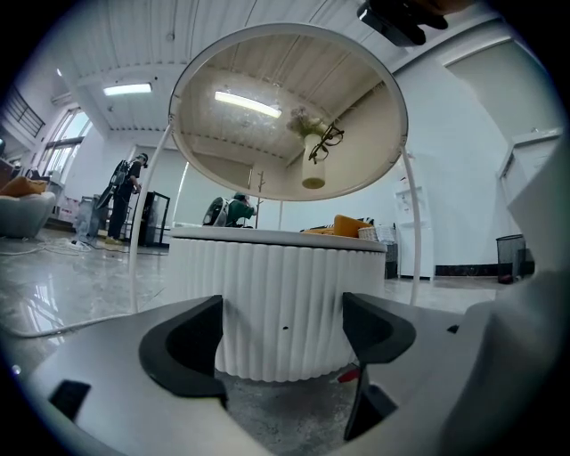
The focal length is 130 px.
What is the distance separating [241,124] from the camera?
0.223 m

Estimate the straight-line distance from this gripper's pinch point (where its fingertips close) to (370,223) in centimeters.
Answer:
165.7

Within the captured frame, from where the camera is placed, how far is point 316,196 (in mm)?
556

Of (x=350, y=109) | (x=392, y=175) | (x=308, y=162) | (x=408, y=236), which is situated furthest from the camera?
(x=392, y=175)

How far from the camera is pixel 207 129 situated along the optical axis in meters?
0.222

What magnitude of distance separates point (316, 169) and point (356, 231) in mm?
1104

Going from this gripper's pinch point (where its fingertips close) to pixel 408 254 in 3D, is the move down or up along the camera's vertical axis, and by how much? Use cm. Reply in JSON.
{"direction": "down", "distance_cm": 16.3}

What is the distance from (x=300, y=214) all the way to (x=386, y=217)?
189.3 centimetres

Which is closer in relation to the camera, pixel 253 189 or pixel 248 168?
pixel 248 168

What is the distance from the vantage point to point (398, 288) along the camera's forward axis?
619 millimetres

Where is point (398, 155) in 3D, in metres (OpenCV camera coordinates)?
(0.270, -0.174, 0.243)

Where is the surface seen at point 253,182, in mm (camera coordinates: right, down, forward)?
(-113, -164, 459)

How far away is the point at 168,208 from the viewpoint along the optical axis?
2.644 m

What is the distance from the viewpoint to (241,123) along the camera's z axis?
0.221 metres

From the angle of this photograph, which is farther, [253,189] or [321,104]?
[253,189]

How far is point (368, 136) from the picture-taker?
229 mm

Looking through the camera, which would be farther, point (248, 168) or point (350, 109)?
point (248, 168)

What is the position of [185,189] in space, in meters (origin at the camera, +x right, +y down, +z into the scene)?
(-2.471, -0.967, 2.845)

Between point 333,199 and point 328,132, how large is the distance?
6.860ft

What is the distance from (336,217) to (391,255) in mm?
573

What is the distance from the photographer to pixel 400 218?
980 millimetres

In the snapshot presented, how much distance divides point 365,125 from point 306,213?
265.7 cm

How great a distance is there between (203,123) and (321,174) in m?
0.342

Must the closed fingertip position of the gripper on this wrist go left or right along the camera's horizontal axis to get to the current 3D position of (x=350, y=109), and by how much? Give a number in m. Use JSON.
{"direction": "right", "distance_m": 0.107}

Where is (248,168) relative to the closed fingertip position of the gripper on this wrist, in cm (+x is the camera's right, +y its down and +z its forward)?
(-11.7, -23.3, 27.1)

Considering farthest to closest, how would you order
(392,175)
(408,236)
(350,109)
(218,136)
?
(392,175)
(408,236)
(218,136)
(350,109)

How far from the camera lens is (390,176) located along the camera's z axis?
1325 mm
